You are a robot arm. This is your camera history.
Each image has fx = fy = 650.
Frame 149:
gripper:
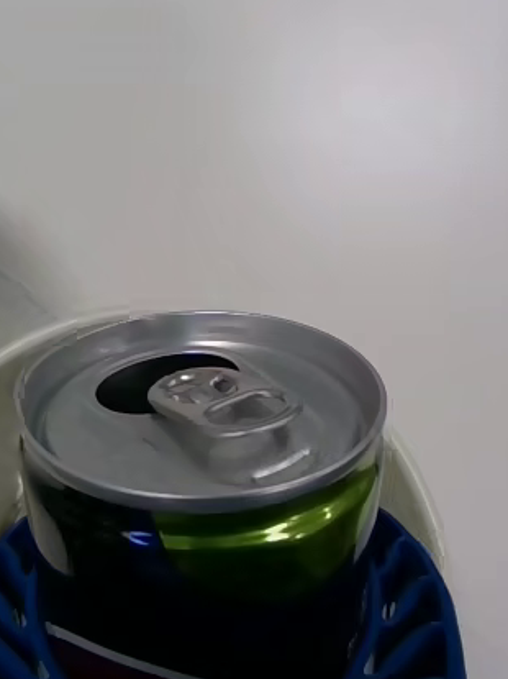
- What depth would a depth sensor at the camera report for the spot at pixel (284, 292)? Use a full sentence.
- The estimated depth of the spot at pixel (284, 292) from the camera is 51.2 centimeters.
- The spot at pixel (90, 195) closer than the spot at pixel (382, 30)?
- yes
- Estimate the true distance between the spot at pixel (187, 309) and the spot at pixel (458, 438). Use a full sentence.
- The distance separating the spot at pixel (187, 309) and the spot at pixel (458, 438) is roughly 22.3 centimeters.
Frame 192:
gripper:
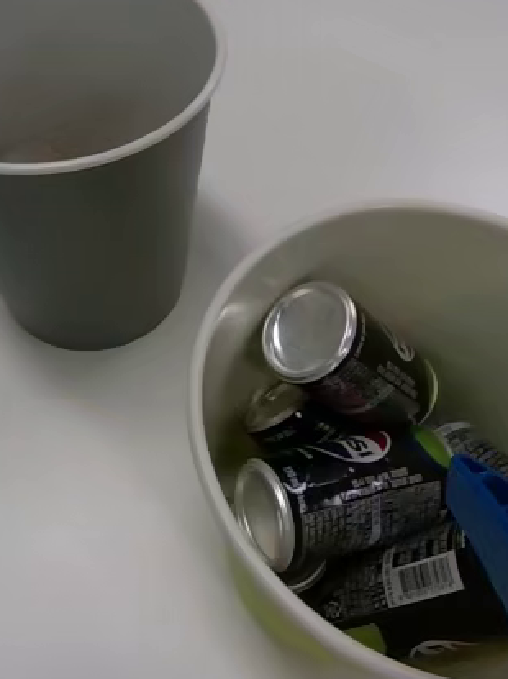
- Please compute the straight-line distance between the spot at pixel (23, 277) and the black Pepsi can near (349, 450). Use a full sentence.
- distance from the spot at pixel (23, 277) to the black Pepsi can near (349, 450) is roughly 23.9 centimeters
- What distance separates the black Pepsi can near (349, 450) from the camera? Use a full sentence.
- The depth of the black Pepsi can near (349, 450) is 32.4 centimeters.
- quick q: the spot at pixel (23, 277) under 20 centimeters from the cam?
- no
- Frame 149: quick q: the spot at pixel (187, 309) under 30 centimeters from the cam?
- no
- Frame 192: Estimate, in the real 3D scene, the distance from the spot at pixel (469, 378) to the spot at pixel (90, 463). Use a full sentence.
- A string stretched from the spot at pixel (469, 378) to the spot at pixel (90, 463) would measure 26.6 centimeters.
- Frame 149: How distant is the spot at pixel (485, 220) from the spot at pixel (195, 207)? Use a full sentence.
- Between the spot at pixel (195, 207) and the spot at pixel (485, 220), the distance is 24.6 centimeters.
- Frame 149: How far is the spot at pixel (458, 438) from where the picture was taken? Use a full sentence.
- The distance from the camera to the spot at pixel (458, 438) is 49.2 centimeters.
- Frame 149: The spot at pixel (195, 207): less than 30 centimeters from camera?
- no
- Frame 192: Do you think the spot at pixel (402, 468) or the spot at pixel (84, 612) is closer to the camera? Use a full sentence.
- In the depth comparison of the spot at pixel (402, 468) and the spot at pixel (84, 612), the closer one is the spot at pixel (402, 468).
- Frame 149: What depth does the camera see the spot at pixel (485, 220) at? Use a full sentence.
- The range from the camera to the spot at pixel (485, 220) is 55.7 centimeters.
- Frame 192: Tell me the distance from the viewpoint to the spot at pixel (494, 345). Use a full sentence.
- Along the camera's viewing axis, the spot at pixel (494, 345) is 35.9 centimeters out.
